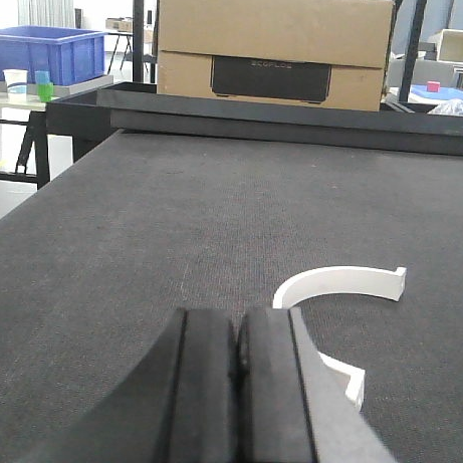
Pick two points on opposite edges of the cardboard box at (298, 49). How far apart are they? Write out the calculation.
Physical size ≈ 44.6 cm
Edge pixels: (157, 39), (385, 56)
Apparent size = sqrt((385 - 157)^2 + (56 - 39)^2) = 229 px
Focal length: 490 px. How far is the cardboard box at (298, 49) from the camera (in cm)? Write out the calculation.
Depth = focal length * physical size / apparent size = 490 * 44.6 / 229 = 95.4 cm
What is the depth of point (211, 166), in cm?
81.7
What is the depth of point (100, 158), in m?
0.83
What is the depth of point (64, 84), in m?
1.53
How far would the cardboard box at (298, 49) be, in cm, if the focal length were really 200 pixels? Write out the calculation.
Depth = focal length * physical size / apparent size = 200 * 44.6 / 229 = 39.0 cm
